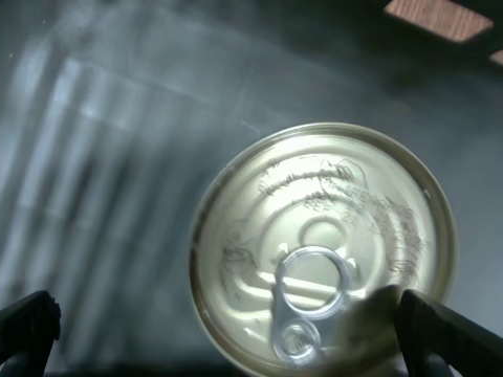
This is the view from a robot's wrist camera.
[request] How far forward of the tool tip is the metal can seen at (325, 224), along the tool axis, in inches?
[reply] 1.3
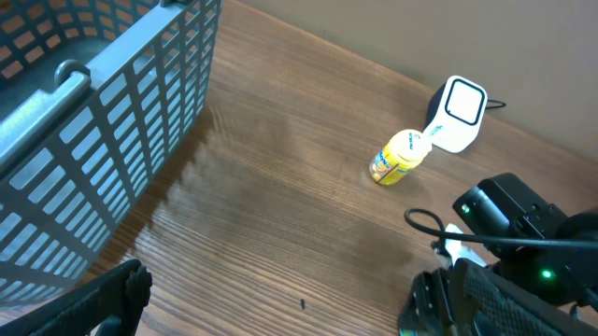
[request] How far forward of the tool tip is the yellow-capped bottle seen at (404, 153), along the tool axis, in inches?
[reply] 13.4
